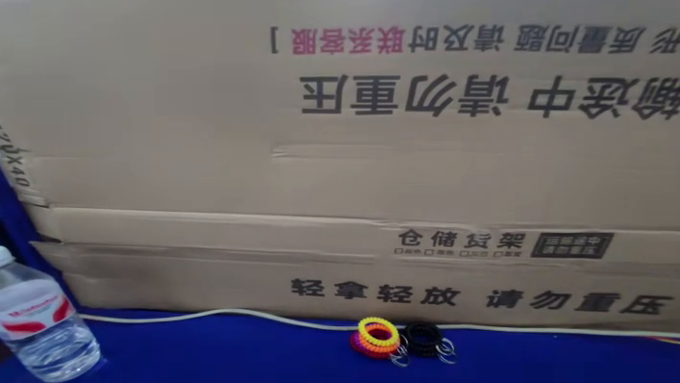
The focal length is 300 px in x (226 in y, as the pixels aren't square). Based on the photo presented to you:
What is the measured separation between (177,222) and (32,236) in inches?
9.67

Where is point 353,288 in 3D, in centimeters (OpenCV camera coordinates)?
(1.9, 18.2, 40.5)

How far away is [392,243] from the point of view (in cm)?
35.4

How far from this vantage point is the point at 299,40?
0.290 metres

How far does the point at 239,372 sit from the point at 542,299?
0.445m

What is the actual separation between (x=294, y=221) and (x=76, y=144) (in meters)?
0.266

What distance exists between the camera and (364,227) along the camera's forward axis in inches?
13.58

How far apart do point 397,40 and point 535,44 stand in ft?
0.377

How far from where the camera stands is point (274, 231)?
0.359 metres

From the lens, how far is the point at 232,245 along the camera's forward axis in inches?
14.78

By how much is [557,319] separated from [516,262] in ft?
0.550

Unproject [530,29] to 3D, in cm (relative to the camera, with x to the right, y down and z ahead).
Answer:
(15.5, -17.1, 27.1)

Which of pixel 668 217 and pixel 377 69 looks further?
pixel 668 217

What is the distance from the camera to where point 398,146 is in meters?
0.310

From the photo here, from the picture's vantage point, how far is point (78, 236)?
0.383 meters

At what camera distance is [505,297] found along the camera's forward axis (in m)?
0.394

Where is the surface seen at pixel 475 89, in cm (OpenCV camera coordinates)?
(12.0, -11.7, 28.8)

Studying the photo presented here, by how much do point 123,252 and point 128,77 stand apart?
0.911 feet

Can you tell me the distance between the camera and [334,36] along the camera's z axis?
28.6 centimetres
